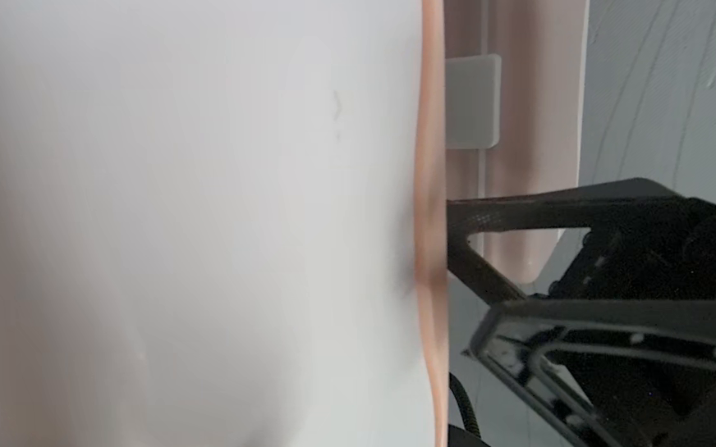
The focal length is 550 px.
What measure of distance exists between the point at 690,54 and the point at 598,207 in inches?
14.85

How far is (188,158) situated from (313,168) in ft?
0.11

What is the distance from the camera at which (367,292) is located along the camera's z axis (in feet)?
0.45

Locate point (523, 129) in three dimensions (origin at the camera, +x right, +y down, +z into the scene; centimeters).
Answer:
(8.1, -4.6, 33.5)

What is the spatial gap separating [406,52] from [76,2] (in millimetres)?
88

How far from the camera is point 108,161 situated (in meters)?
0.07

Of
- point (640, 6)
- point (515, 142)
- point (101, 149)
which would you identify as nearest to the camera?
point (101, 149)

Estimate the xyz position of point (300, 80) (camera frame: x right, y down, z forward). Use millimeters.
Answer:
(-11, -24, 100)

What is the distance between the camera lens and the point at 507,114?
0.33m

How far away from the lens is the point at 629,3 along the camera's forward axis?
0.54 m

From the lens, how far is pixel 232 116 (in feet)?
0.28

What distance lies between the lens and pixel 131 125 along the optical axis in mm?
69

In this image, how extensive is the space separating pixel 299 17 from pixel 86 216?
0.05 metres

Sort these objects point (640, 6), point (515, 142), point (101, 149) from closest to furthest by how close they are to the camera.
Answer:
point (101, 149) → point (515, 142) → point (640, 6)

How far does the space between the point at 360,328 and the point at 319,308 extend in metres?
0.02

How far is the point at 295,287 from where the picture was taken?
0.350 ft

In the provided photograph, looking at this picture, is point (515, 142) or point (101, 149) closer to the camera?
point (101, 149)

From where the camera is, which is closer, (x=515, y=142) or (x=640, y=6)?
(x=515, y=142)

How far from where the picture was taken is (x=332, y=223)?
0.12m

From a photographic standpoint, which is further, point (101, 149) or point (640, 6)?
point (640, 6)

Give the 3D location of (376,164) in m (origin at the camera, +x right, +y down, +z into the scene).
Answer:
(0.003, -0.012, 0.131)

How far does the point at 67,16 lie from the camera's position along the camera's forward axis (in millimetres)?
60
